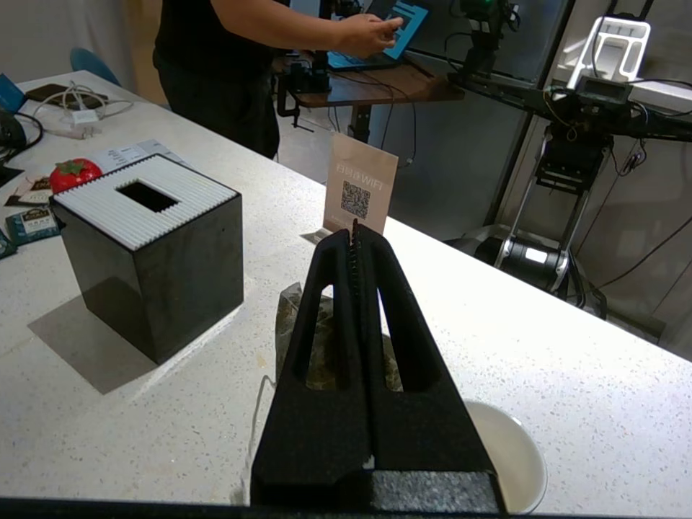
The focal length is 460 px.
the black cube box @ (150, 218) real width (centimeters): 20.1
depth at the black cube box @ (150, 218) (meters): 0.441
